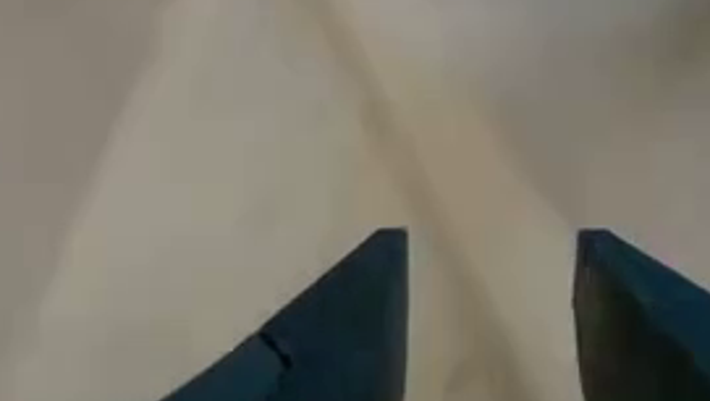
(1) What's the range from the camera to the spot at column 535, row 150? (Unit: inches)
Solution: 6.1 inches.
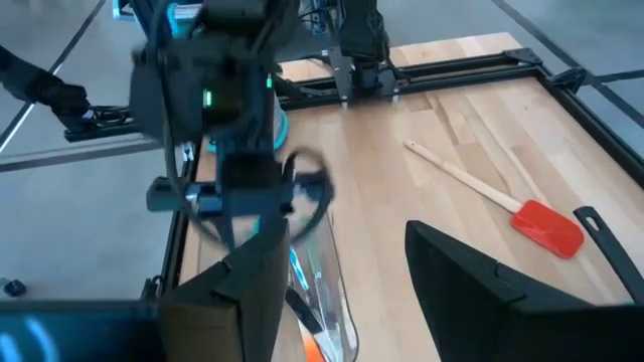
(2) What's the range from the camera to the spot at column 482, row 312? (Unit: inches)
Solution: 2.6 inches.
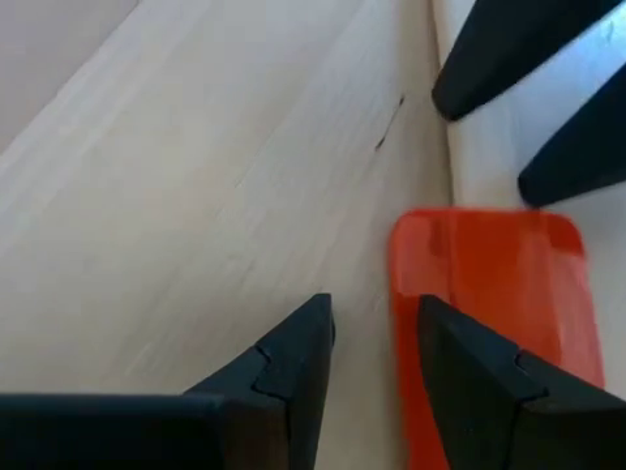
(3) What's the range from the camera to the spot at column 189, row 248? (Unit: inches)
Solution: 3.7 inches.
